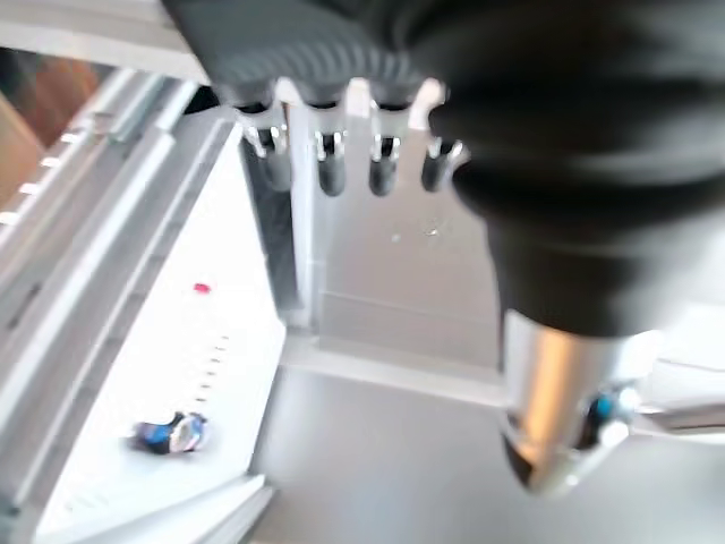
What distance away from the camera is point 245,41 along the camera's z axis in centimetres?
7.0

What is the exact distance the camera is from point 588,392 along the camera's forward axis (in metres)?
0.09

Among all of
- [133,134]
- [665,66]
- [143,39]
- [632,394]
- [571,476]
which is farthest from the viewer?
[133,134]

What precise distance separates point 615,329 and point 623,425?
44 mm

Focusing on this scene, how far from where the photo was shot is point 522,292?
7.6cm

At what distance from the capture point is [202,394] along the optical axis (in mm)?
536

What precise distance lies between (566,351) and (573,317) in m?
0.01

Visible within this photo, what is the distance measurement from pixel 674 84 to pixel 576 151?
0.01 metres

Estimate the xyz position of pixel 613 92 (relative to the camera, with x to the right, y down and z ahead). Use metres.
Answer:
(0.029, -0.023, 0.042)

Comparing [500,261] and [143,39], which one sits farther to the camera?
[143,39]

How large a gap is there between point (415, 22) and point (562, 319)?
0.06 m

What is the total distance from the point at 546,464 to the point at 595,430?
30mm

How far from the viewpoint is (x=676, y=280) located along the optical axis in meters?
0.06

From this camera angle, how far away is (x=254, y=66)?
0.253 ft

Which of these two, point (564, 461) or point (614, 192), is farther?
point (564, 461)

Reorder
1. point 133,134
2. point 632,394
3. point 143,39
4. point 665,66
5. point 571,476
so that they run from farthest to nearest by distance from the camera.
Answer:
point 133,134
point 143,39
point 571,476
point 632,394
point 665,66

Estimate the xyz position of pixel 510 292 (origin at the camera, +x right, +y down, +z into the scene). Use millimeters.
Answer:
(32, 0, 80)

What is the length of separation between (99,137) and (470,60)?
0.36m

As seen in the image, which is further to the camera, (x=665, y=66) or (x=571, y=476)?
(x=571, y=476)

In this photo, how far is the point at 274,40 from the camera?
7.0 centimetres

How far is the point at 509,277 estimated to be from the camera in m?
0.08

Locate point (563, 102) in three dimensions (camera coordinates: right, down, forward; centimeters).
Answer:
(2.4, -2.4, 4.5)

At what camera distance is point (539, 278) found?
69mm
